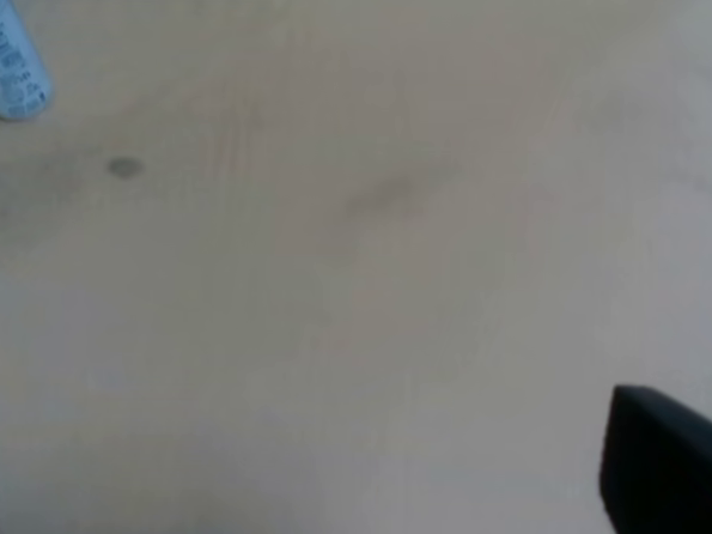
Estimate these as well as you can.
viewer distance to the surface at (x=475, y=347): 41.6 cm
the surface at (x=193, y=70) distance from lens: 56.1 cm
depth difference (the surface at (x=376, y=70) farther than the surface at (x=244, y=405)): 15.5 cm
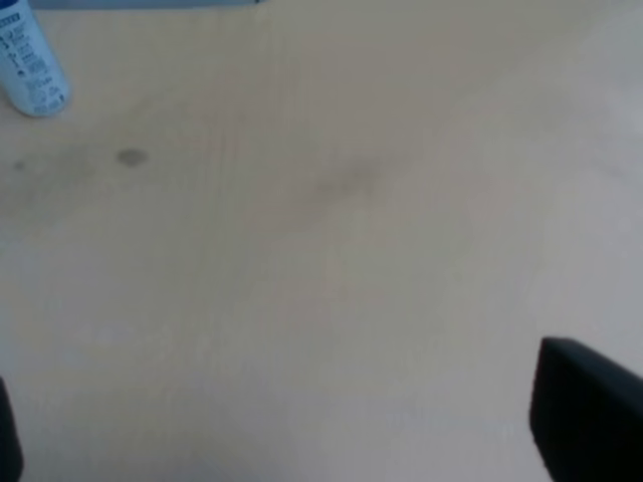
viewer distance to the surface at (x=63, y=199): 47.9 cm
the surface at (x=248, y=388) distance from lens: 38.9 cm
